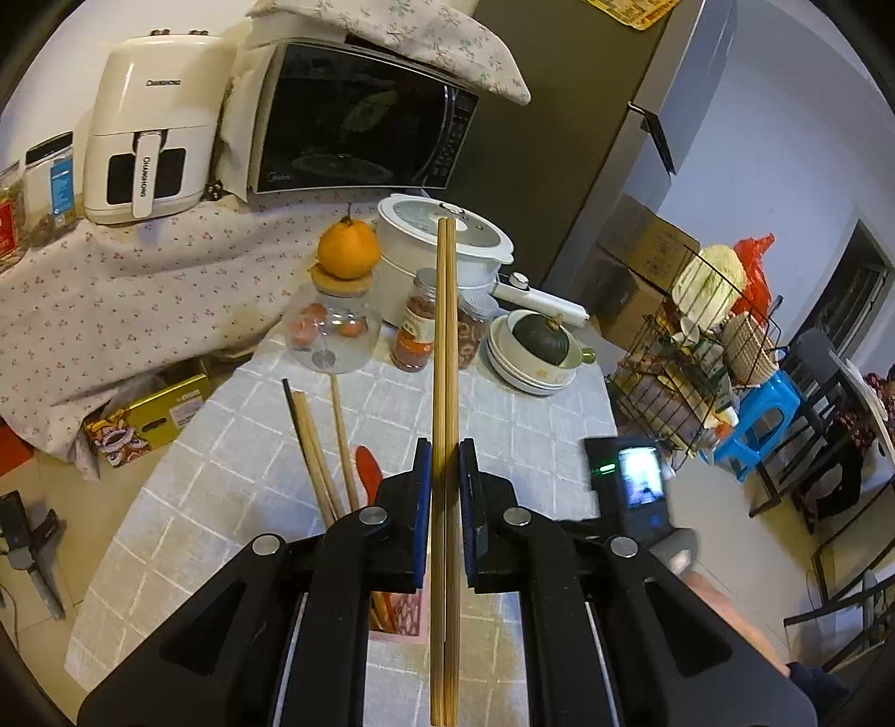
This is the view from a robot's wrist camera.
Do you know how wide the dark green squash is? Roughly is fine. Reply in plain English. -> Around 91 mm across.
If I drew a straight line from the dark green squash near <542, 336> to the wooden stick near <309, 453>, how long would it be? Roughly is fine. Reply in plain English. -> Approximately 419 mm.
